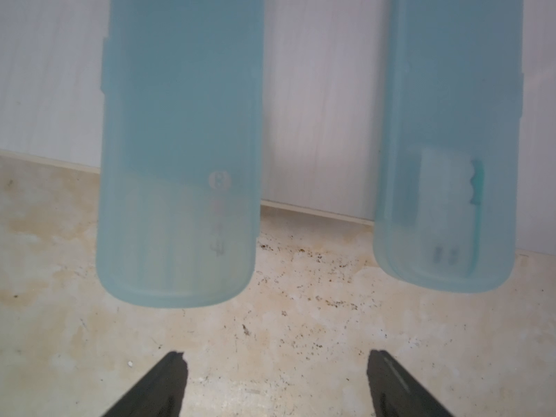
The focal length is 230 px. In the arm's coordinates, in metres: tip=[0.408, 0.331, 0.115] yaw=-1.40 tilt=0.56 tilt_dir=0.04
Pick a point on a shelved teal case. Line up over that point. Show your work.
Shelved teal case: pixel (182, 80)
Where the gripper would land: (269, 297)
Gap right in the picture ≈ -0.049 m
Gap up in the picture ≈ 0.118 m
Picture right, in the arm's axes = (cos(yaw), sin(yaw)) = (cos(-1.40), sin(-1.40)) = (0.170, -0.985)
Picture up, in the arm's axes = (-sin(yaw), cos(yaw)) = (0.985, 0.170)
Move = gap right × picture right + gap up × picture up = -0.049 × (0.170, -0.985) + 0.118 × (0.985, 0.170) = (0.108, 0.068) m
Target = tip + move = (0.408, 0.331) + (0.108, 0.068) = (0.516, 0.399) m
Distance to move = √(0.108² + 0.068²) = 0.128 m
Lined up before moving (within 0.02 m)? 0.128 ≥ 0.02, so no
